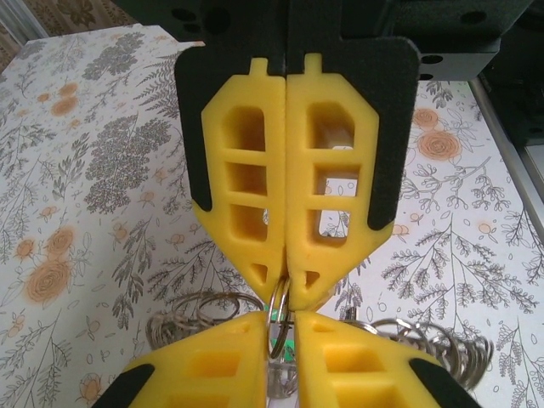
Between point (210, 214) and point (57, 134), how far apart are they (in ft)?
1.501

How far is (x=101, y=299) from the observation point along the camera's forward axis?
29.3 centimetres

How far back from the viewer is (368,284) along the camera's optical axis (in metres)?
0.262

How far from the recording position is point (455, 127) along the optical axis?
1.100 feet

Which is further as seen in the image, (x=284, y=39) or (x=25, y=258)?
(x=25, y=258)

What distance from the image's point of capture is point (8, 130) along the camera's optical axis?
18.32 inches

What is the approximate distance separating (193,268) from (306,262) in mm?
228

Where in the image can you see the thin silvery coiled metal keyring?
(276,323)

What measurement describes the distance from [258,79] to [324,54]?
0.015m

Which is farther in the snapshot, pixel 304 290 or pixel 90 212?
pixel 90 212

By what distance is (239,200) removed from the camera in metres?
0.085

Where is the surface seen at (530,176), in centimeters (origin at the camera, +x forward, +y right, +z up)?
(29.2, 22.8, 2.5)

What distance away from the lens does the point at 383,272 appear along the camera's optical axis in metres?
0.265

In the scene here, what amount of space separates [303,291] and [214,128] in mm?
48

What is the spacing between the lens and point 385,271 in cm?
26.5

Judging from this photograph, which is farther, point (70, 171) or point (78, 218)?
point (70, 171)

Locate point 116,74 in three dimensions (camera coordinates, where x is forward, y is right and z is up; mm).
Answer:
(501, -241, 199)

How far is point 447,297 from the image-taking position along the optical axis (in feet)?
0.808
